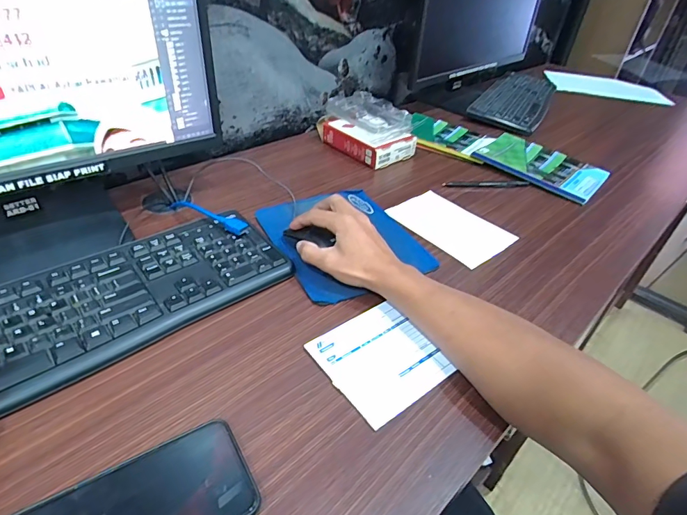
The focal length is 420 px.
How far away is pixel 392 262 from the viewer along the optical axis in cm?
45.3

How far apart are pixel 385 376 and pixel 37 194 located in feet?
1.765

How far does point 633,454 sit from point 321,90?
78.2cm

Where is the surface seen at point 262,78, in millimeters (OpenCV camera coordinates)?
(-145, -319, 748)

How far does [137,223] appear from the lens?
21.98 inches

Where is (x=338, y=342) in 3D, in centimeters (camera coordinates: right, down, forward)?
(-0.5, 8.5, 41.8)

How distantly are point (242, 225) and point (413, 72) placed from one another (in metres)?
0.537

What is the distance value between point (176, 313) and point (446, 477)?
0.944 feet

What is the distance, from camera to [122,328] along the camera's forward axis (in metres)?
0.395

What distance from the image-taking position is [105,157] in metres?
0.507

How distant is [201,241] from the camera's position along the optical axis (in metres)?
0.501

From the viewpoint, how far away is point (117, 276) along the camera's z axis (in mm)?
446

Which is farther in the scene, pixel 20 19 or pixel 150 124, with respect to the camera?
pixel 150 124

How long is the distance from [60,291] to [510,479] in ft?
3.572

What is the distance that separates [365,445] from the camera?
34.1 centimetres

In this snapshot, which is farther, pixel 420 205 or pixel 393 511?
pixel 420 205

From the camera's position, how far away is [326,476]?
1.044ft

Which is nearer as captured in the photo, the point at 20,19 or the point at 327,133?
the point at 20,19

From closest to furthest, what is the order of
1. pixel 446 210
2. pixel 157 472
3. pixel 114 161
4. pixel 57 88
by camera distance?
pixel 157 472 < pixel 57 88 < pixel 114 161 < pixel 446 210

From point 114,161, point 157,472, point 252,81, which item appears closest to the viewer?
point 157,472

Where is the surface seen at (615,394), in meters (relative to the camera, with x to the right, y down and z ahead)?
(0.198, 0.100, 0.305)

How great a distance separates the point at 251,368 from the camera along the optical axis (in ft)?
1.275

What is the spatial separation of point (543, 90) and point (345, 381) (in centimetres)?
108.6
